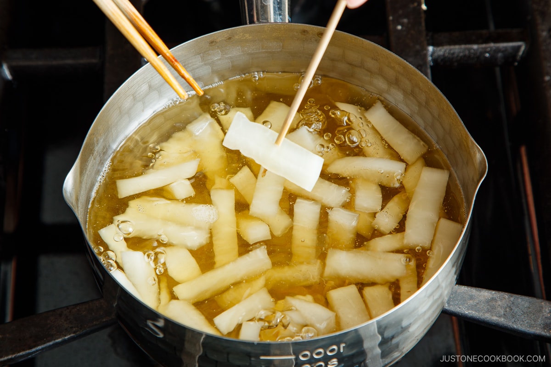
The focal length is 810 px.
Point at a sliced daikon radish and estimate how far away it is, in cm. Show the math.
Location: (273, 153)
Opposite edges: (230, 127), (318, 176)
Size in the image = √((318 - 230)² + (176 - 127)²) = 101 px
True size ≈ 4.6 cm
Distance from the camera = focal length × true size / size in the image = 810 × 4.6 / 101 = 36.9 cm
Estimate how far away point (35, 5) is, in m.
0.494
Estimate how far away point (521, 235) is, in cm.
43.3
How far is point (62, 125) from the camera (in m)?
0.465
